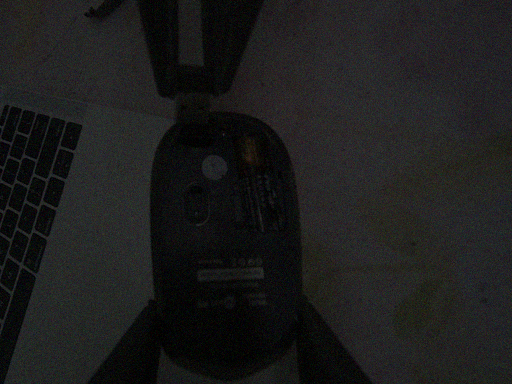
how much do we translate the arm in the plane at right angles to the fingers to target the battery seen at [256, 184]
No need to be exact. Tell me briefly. Roughly 11 millimeters right and 44 millimeters up.
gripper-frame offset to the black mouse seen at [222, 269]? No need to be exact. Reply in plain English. 2 millimeters left, 24 millimeters up and 0 millimeters forward to reach the black mouse seen at [222, 269].
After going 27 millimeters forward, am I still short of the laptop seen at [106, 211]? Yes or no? yes
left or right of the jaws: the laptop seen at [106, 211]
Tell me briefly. Left, as far as I can tell.
